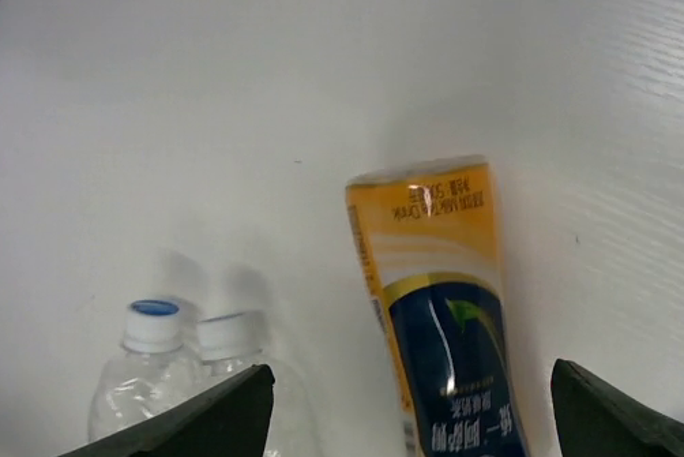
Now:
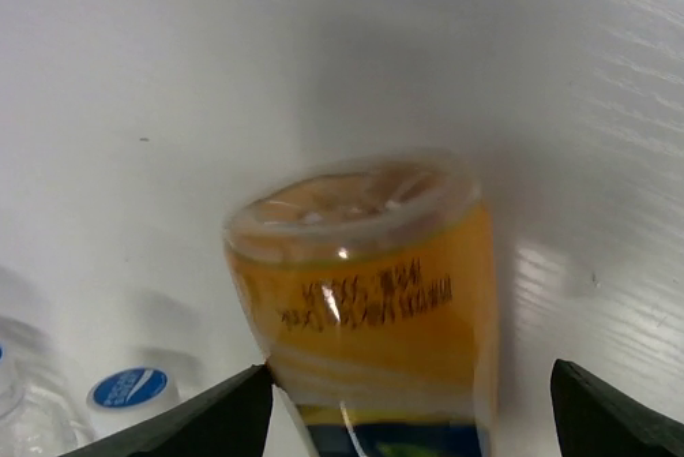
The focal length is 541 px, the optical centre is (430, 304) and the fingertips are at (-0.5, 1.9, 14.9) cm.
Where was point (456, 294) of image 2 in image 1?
[486, 205]
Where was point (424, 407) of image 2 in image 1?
[471, 272]
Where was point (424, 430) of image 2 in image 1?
[472, 289]
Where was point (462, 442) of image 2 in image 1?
[493, 310]
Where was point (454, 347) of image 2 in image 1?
[486, 234]
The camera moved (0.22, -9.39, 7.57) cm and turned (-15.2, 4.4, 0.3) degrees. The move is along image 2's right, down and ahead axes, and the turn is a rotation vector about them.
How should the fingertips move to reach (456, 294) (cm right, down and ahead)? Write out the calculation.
Same point in image 1: (486, 205)
Lens distortion: small
Without the rotation = (486, 205) rotated by (15.2, -4.4, -0.3) degrees = (446, 46)
Disparity in y = 46 - 294 = -248 px
Pixels from centre = 46 - 304 = -258 px
Depth = (focal length * move down - pixels from centre * move ahead) / disparity = (541 * (-9.39) - (-258) * 7.57) / (-248) = (-5079.99 - (-1953.06)) / (-248) = -3126.93 / (-248) = 12.6 cm
Right of the camera = (x - centre x) * depth / focal length = (456 - 430) * 12.6 / 541 = 0.6 cm
Down from the camera = (y - centre y) * depth / focal length = (294 - 304) * 12.6 / 541 = -0.2 cm
Offset = (right, down, depth) - fingertips = (0.6, -0.2, 12.6) - (-0.5, 1.9, 14.9) = (1.1, -2.1, -2.3) cm
Is that point where the fingertips would close? no
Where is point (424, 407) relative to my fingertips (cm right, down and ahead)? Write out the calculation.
Same point in image 1: (471, 272)
Lens distortion: small
Without the rotation = (471, 272) rotated by (15.2, -4.4, -0.3) degrees = (430, 122)
Disparity in y = 122 - 407 = -285 px
Pixels from centre = 122 - 304 = -182 px
Depth = (focal length * move down - pixels from centre * move ahead) / disparity = (541 * (-9.39) - (-182) * 7.57) / (-285) = (-5079.99 - (-1377.74)) / (-285) = -3702.25 / (-285) = 13.0 cm
Right of the camera = (x - centre x) * depth / focal length = (424 - 430) * 13.0 / 541 = -0.1 cm
Down from the camera = (y - centre y) * depth / focal length = (407 - 304) * 13.0 / 541 = 2.5 cm
Offset = (right, down, depth) - fingertips = (-0.1, 2.5, 13.0) - (-0.5, 1.9, 14.9) = (0.4, 0.6, -1.9) cm
Is that point where the fingertips would close? maybe
